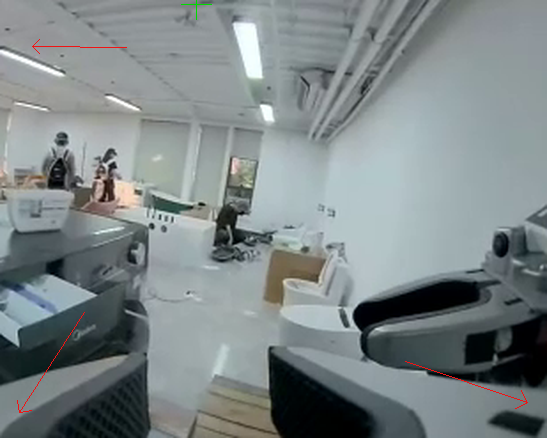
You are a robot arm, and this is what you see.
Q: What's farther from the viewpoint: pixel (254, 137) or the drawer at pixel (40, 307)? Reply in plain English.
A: Pixel (254, 137) sits farther back.
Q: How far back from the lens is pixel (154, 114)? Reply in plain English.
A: About 4.61 metres from the camera.
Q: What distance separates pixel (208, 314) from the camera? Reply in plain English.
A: It's about 2.45 metres away.
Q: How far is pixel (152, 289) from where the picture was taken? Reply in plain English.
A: 2.63 metres or so.
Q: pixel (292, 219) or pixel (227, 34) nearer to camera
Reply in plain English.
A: The nearer one is pixel (227, 34).
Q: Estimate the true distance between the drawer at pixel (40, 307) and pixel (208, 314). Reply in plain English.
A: I get 2.29 metres.
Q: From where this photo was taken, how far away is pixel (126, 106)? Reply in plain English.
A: I'd say 4.39 metres.
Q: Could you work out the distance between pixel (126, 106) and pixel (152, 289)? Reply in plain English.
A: The distance is about 3.75 metres.
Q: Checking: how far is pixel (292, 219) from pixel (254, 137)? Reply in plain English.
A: roughly 1.72 metres
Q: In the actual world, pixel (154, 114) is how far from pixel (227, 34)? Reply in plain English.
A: About 3.08 metres.
